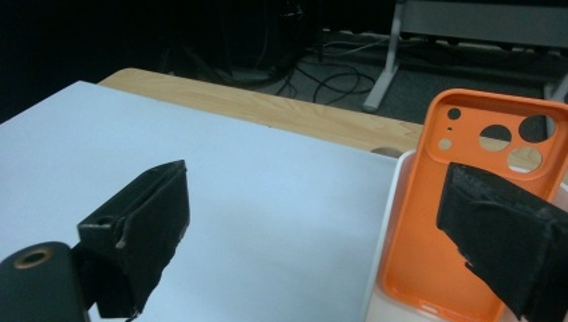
Operator: So how far away from us is the phone case at pixel <423, 213> in this picture?
A) 19.7 centimetres B) 7.0 centimetres C) 9.9 centimetres D) 14.0 centimetres
Robot: A)
Operator: Estimate the camera's range to pixel <209, 50>.
A) 98.9 centimetres B) 362.1 centimetres C) 152.4 centimetres D) 234.9 centimetres
Robot: C)
Operator: Pixel <182, 287> — depth?
A) 24.0 centimetres B) 11.7 centimetres C) 100.4 centimetres D) 49.1 centimetres
Robot: A)
Operator: Looking at this photo, is pixel <494, 156> or pixel <373, 222> farther from where the picture was taken?
A) pixel <494, 156> B) pixel <373, 222>
Robot: B)
Operator: distance the phone case at pixel <423, 213> and pixel <478, 75>
A) 173.0 centimetres B) 88.7 centimetres
Robot: A)
Operator: What is the true 3D distance from pixel <426, 275> to pixel <182, 287>?
A) 10.5 centimetres B) 34.2 centimetres C) 19.0 centimetres D) 5.8 centimetres
Robot: C)
